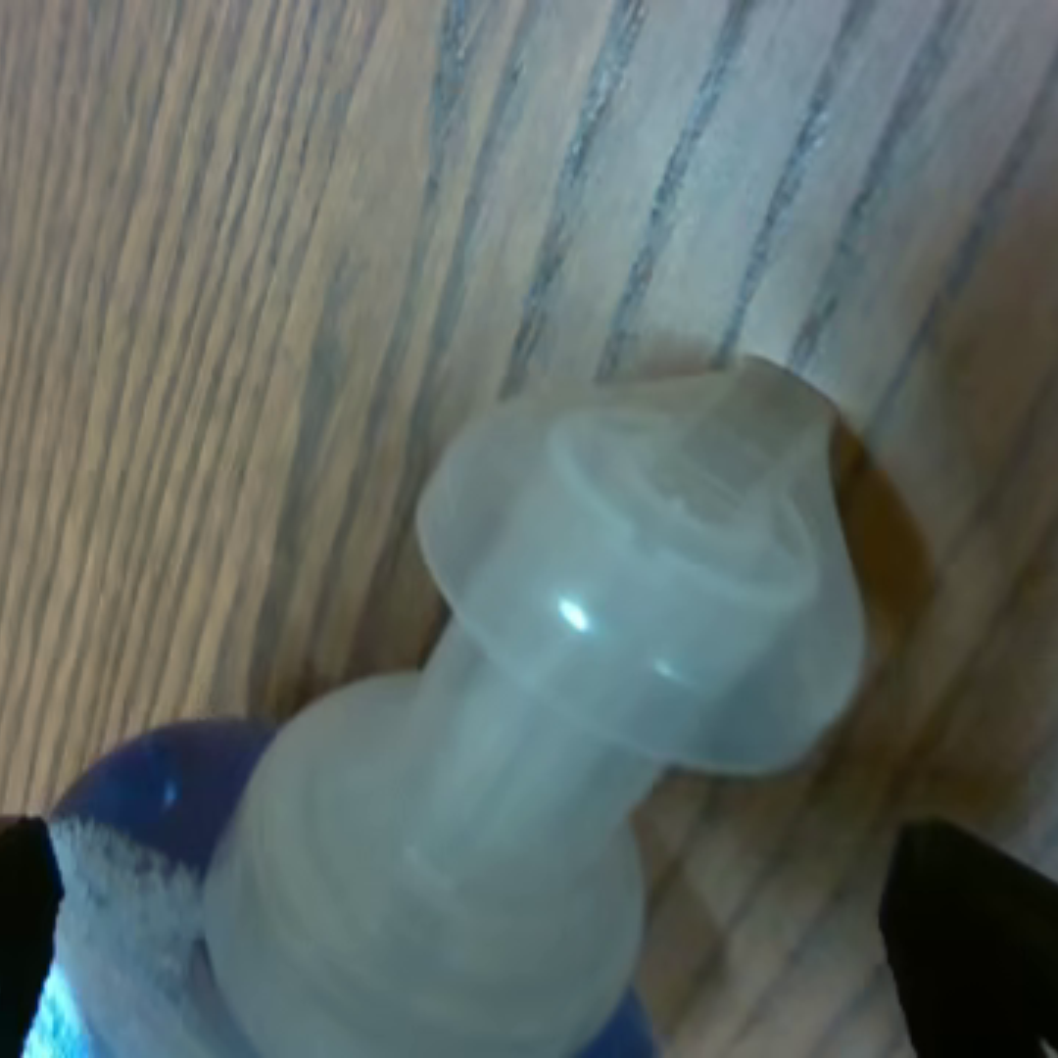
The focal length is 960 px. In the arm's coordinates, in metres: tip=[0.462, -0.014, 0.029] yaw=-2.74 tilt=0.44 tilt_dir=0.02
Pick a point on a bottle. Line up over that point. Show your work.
Bottle: at (357, 877)
Where the gripper would land: (453, 875)
Offset right in the picture ~ -0.005 m
Offset up in the picture ~ 0.004 m
Picture right, in the arm's axes = (cos(yaw), sin(yaw)) = (cos(-2.74), sin(-2.74)) = (-0.920, -0.391)
Picture up, in the arm's axes = (-sin(yaw), cos(yaw)) = (0.391, -0.920)
Move = offset right * picture right + offset up * picture up = -0.005 * (-0.920, -0.391) + 0.004 * (0.391, -0.920) = (0.006, -0.002) m
New position = tip + move = (0.462, -0.014) + (0.006, -0.002) = (0.468, -0.016) m
Distance to move = sqrt(0.006**2 + (-0.002)**2) = 0.006 m
Lined up before the move (within 0.02 m)? 0.006 < 0.02, so yes
